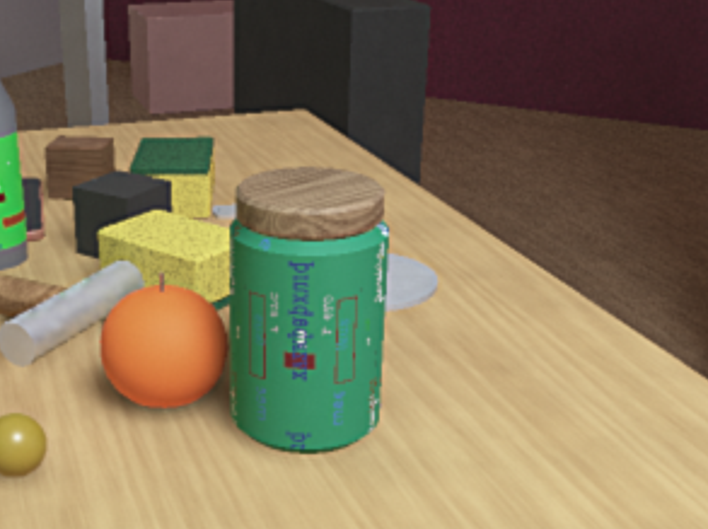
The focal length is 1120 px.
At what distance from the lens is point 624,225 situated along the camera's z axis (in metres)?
2.86

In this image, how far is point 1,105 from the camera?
0.72 meters

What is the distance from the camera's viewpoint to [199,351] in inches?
21.63

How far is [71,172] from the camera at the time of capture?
0.89 m

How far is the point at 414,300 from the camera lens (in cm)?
71.3

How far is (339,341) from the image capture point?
1.686 ft

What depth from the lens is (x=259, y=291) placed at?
508 mm

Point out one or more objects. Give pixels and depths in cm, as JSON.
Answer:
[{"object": "jar", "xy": [308, 307], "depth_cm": 50.4}, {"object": "ball", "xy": [15, 445], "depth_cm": 49.0}, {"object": "block", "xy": [76, 163], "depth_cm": 88.5}]

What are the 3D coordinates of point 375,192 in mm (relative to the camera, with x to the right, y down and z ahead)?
(9, -33, 518)

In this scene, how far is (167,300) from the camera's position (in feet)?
1.82
